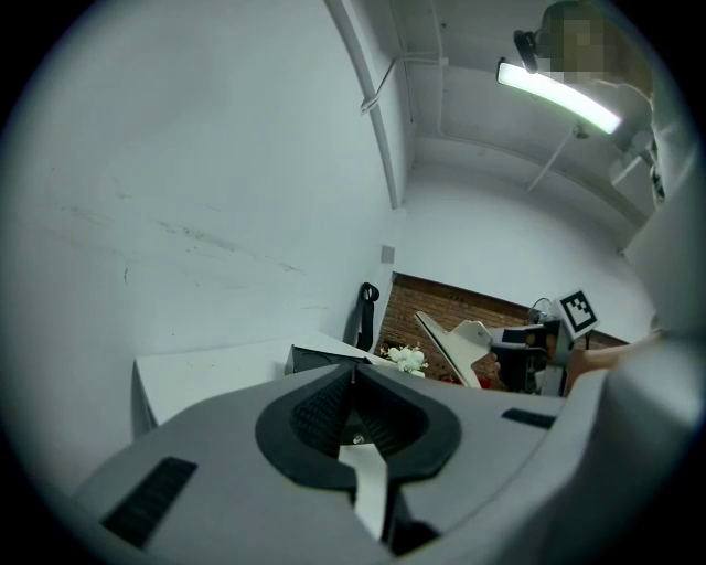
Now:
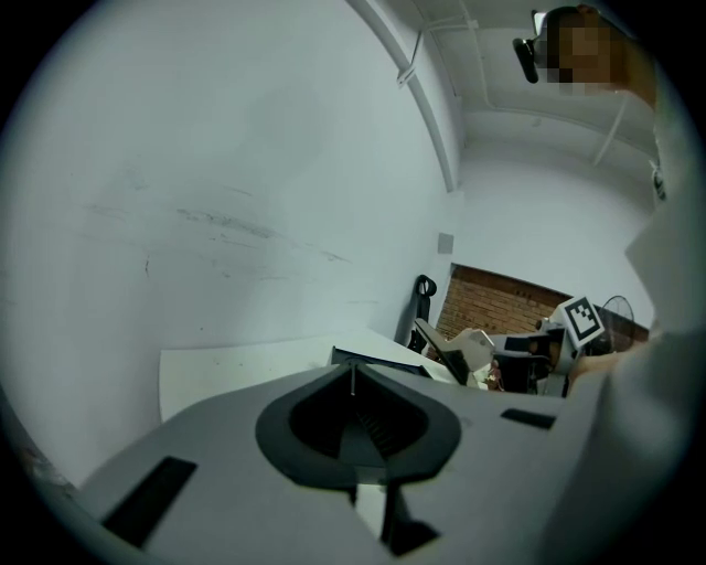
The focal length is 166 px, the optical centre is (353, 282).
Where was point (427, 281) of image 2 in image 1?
[370, 288]
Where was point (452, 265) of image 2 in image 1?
[394, 273]
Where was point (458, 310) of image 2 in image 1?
[399, 313]
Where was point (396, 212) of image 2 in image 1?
[344, 228]
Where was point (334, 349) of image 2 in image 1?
[297, 349]
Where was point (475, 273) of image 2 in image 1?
[414, 280]
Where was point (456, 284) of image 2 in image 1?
[396, 290]
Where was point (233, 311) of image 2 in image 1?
[201, 318]
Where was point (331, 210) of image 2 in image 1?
[289, 227]
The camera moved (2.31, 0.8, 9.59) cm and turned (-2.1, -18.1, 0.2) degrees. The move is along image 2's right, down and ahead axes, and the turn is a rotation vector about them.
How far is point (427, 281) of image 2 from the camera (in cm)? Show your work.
In image 1: (370, 288)
Lens distortion: small
Without the rotation = (370, 288) rotated by (2.1, 18.1, -0.2) degrees = (427, 282)
Shift in y = 282 - 281 = 1 px, too small to triangulate
Depth by eye ≈ 129.1 cm
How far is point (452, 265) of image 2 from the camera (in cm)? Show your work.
In image 1: (394, 273)
Lens distortion: too large to triangulate
Depth by eye ≈ 169.2 cm
